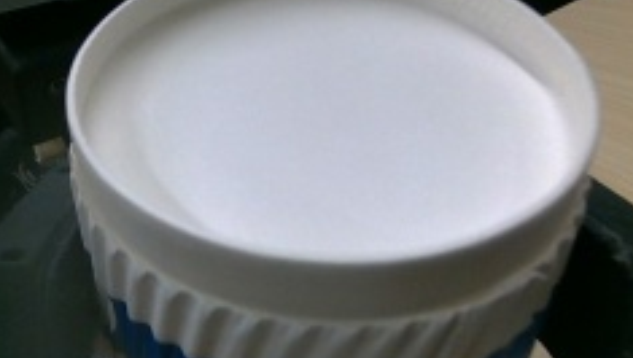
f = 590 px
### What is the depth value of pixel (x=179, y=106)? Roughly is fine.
71 mm

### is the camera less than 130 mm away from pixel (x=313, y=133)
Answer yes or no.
yes

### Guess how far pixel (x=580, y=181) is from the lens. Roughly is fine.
67 mm

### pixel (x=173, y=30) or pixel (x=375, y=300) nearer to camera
pixel (x=375, y=300)

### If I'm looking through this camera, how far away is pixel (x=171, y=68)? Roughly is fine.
74 mm

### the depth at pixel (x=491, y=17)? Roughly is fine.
82 mm

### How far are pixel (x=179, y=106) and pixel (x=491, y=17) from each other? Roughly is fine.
44 mm

